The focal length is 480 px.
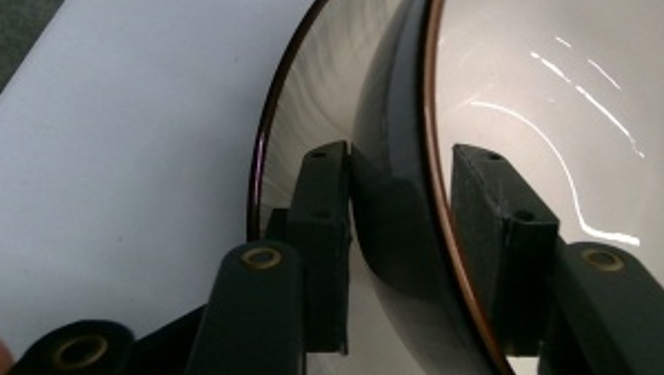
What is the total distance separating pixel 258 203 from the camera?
0.084m

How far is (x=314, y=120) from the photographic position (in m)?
0.112

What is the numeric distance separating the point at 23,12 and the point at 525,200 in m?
0.871

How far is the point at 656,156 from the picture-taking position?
0.128 metres

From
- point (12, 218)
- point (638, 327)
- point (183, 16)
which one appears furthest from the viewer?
point (183, 16)

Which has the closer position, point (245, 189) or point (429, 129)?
point (429, 129)

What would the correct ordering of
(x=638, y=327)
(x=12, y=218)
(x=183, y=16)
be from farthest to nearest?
(x=183, y=16), (x=12, y=218), (x=638, y=327)

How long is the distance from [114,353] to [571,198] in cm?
11.9

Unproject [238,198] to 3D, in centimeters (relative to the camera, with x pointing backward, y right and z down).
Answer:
(-12.4, -2.4, 0.3)

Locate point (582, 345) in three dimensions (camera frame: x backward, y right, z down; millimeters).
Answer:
(-60, 32, 20)

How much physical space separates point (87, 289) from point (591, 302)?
0.099 metres

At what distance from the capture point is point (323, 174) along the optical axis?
85 millimetres

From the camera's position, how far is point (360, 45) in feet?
0.411

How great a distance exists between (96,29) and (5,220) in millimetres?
50

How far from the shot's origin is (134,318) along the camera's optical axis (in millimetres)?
110

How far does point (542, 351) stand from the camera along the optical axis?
2.87 inches

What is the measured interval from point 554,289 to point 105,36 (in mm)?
115

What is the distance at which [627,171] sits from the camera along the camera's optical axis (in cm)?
13.3

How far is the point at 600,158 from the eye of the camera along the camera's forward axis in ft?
0.436

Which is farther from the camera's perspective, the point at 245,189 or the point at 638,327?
the point at 245,189

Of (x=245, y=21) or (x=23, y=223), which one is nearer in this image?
(x=23, y=223)

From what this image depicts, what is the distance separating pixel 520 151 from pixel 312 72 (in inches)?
2.47

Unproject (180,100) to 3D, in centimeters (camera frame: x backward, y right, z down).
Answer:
(-12.4, -3.8, -2.2)
